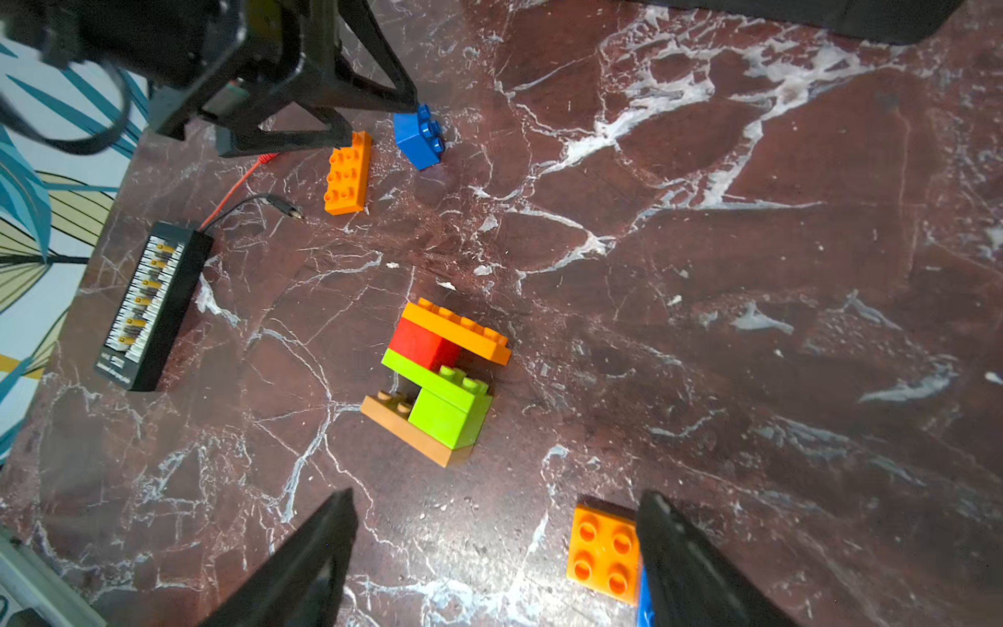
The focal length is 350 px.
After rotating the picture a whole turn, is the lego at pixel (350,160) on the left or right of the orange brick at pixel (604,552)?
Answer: left
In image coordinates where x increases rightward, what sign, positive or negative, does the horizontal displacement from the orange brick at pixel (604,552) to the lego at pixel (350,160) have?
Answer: negative
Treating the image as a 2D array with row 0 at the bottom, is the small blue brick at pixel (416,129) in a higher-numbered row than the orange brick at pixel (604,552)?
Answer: yes
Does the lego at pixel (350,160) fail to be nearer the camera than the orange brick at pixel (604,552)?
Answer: yes
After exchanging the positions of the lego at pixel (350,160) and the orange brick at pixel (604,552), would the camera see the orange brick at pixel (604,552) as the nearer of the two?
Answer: no
